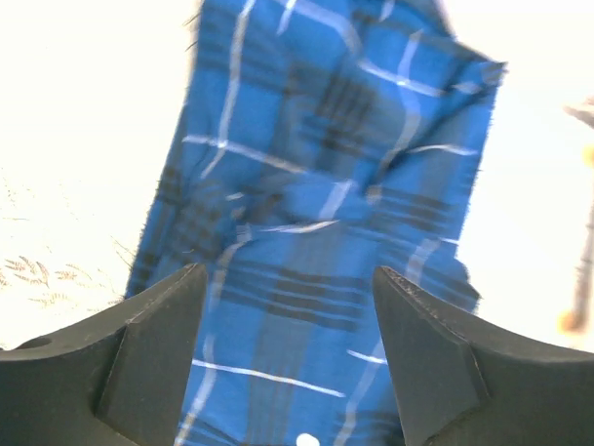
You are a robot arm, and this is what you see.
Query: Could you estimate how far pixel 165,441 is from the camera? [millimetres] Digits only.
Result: 105
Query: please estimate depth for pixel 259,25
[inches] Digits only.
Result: 11.4
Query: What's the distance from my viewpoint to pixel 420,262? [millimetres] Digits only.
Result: 320
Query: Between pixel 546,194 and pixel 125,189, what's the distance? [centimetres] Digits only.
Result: 42.5
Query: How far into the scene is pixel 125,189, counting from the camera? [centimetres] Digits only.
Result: 25.5
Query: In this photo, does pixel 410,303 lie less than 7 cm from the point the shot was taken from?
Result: no
